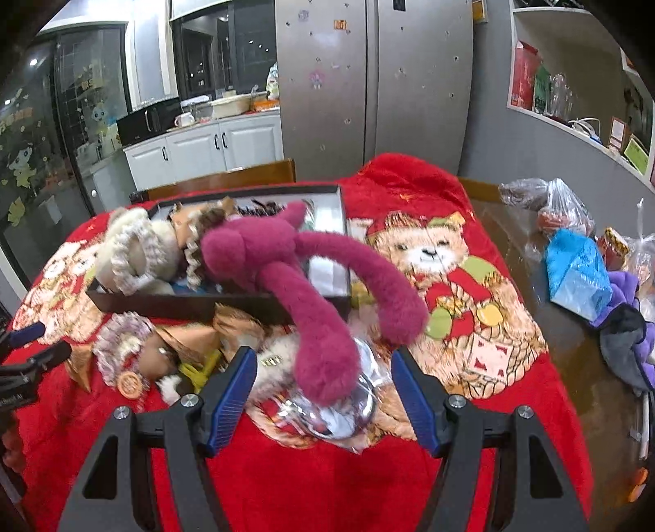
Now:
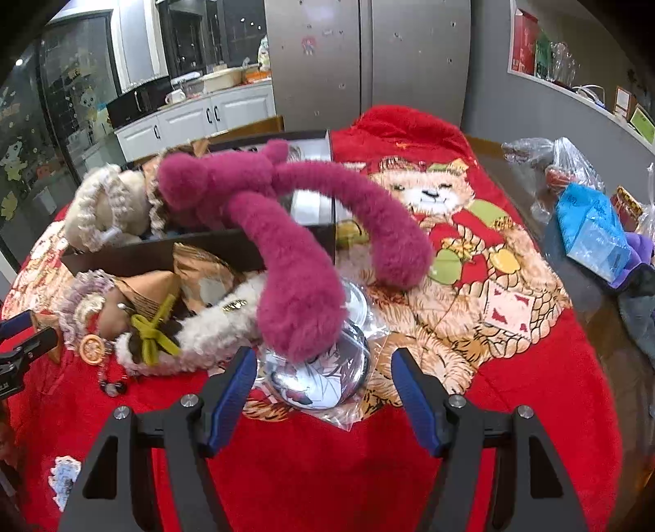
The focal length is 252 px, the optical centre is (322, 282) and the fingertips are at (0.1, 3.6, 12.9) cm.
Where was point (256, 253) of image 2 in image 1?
[285, 315]
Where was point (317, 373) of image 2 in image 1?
[336, 412]
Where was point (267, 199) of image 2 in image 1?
[296, 273]
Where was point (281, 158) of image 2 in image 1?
[300, 219]
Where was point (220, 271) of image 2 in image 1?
[254, 328]
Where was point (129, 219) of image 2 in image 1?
[161, 268]
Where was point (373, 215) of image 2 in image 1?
[382, 288]
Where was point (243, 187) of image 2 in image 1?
[275, 258]
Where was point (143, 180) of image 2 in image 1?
[173, 231]
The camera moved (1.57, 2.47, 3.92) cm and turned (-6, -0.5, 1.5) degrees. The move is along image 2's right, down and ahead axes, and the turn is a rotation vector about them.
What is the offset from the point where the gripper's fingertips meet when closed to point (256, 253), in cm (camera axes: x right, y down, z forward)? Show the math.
Same point in image 1: (285, 315)
Lens distortion: small
With the camera's turn undone = (285, 315) rotated by (6, 0.5, -1.5) degrees = (288, 289)
Disparity in y = 289 - 253 = 36 px
Pixels from centre = 289 - 282 = 7 px
Depth = (focal length * move down - pixels from centre * move ahead) / disparity = (252 * 2.47 - 7 * 3.92) / 36 = (622.44 - 27.44) / 36 = 595 / 36 = 16.5 cm
Right of the camera: about -4.5 cm
Down from the camera: about -2.0 cm
Offset = (right, down, depth) - fingertips = (-4.5, -2.0, 16.5) - (0.1, 3.6, 12.9) = (-4.6, -5.6, 3.6) cm
Is that point where the fingertips would close? no
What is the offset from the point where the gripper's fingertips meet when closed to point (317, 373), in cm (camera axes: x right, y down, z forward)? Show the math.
Same point in image 1: (336, 412)
Lens distortion: too large to triangulate
Depth: about 12.4 cm
Right of the camera: about -0.3 cm
Down from the camera: about 4.7 cm
Offset = (right, down, depth) - fingertips = (-0.3, 4.7, 12.4) - (0.1, 3.6, 12.9) = (-0.4, 1.1, -0.5) cm
Is that point where the fingertips would close? yes
